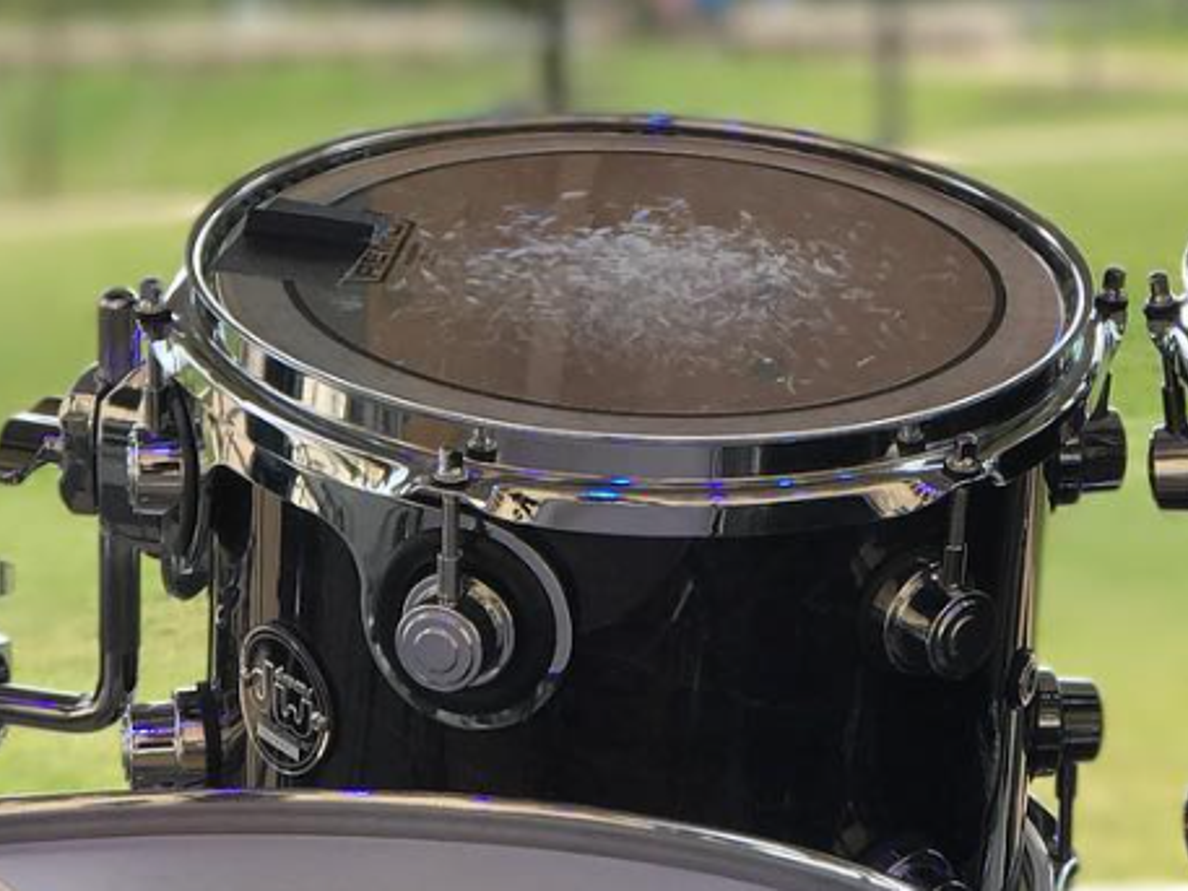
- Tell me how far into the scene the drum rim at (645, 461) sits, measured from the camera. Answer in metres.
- 1.219 m
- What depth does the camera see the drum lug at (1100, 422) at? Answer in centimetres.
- 133.5 cm
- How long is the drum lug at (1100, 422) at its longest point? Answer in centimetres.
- 7.5 cm
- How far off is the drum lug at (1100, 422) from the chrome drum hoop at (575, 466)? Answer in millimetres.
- 197 mm
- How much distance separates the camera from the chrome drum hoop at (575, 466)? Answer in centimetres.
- 122.0 cm
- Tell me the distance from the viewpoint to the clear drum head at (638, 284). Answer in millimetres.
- 1327 mm
